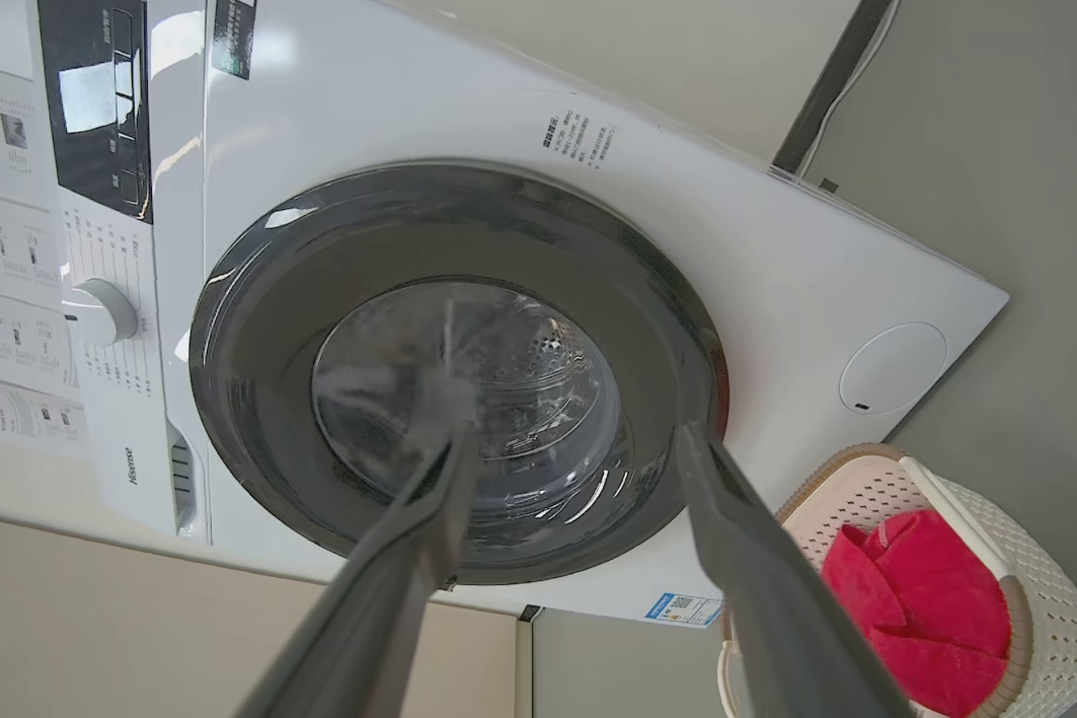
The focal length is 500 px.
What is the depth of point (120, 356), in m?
0.452
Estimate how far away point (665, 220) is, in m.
0.391
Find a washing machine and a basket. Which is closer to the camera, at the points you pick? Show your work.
Washing machine: at (373, 207), depth ~ 34.0 cm
Basket: at (872, 483), depth ~ 45.7 cm
Compare the depths: 34.0 < 45.7
Closer: washing machine
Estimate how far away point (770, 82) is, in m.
0.687
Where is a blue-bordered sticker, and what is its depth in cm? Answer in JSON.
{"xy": [679, 609], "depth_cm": 72.1}
